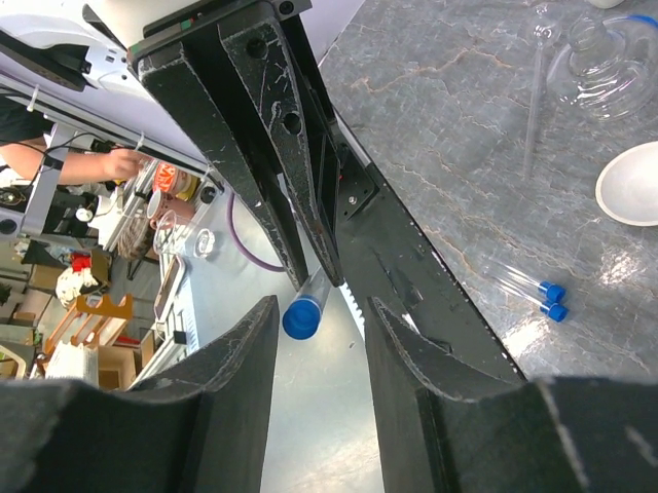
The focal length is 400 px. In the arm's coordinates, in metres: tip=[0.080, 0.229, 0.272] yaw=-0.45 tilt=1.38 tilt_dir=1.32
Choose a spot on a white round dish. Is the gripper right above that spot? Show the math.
White round dish: pixel (627, 185)
Going straight down, the gripper lands at: (321, 303)
Offset right in the picture ~ 0.081 m
Offset up in the picture ~ 0.125 m
Picture right, in the arm's axes = (cos(yaw), sin(yaw)) = (cos(-0.45), sin(-0.45)) = (0.900, -0.435)
Picture up, in the arm's axes = (-sin(yaw), cos(yaw)) = (0.435, 0.900)
Move = offset right * picture right + offset up * picture up = 0.081 * (0.900, -0.435) + 0.125 * (0.435, 0.900) = (0.127, 0.077) m
Goal = tip + move = (0.080, 0.229) + (0.127, 0.077) = (0.207, 0.306) m
Distance to move = sqrt(0.127**2 + 0.077**2) = 0.149 m
Lined up (within 0.02 m)? 0.149 >= 0.02, so no
